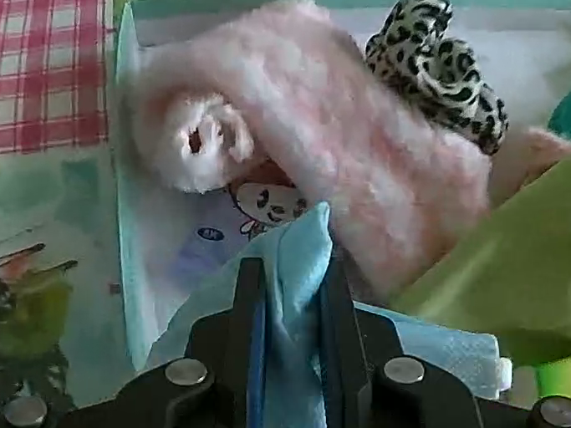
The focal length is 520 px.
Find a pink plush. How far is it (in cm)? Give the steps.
Location: (279, 85)
Edge pixels: (184, 41), (431, 264)
Size in the image = √((431 - 184)² + (264 - 41)²) = 333 px
Physical size ≈ 11.1 cm
Depth = focal length × physical size / size in the image = 520 × 11.1 / 333 = 17.3 cm
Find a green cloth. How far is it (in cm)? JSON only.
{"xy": [563, 270], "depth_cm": 15.2}
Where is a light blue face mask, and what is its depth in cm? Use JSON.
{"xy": [293, 252], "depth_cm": 11.1}
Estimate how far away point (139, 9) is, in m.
0.206
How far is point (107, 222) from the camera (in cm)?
18.8
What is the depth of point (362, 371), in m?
0.080
